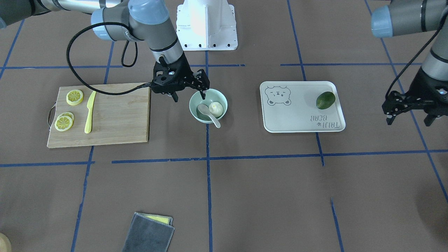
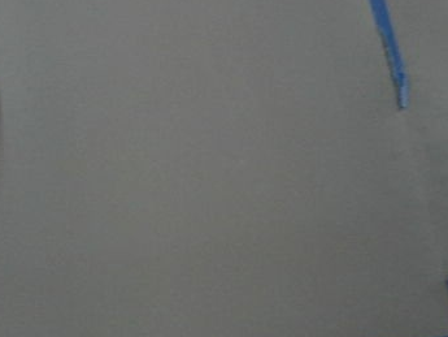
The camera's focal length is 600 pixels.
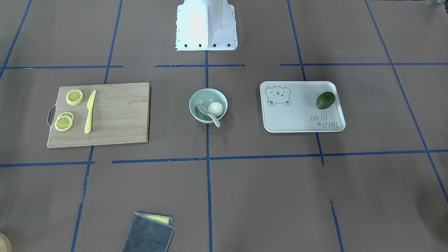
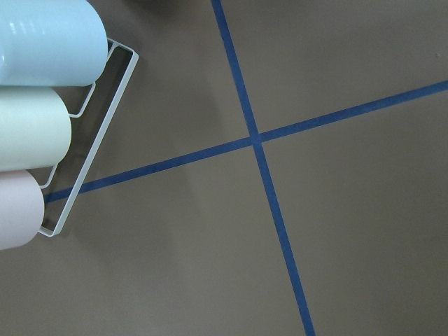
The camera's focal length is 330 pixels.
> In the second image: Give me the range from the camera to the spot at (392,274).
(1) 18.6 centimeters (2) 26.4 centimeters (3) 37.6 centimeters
3
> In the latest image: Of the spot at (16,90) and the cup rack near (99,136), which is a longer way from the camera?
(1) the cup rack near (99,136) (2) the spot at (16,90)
1
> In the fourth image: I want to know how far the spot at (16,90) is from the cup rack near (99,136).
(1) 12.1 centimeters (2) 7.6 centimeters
1
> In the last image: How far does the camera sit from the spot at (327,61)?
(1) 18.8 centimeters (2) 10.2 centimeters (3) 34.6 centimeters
3
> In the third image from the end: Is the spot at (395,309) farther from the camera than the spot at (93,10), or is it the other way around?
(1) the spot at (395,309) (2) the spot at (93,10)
2
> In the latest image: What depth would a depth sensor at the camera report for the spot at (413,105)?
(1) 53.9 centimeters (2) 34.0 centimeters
2
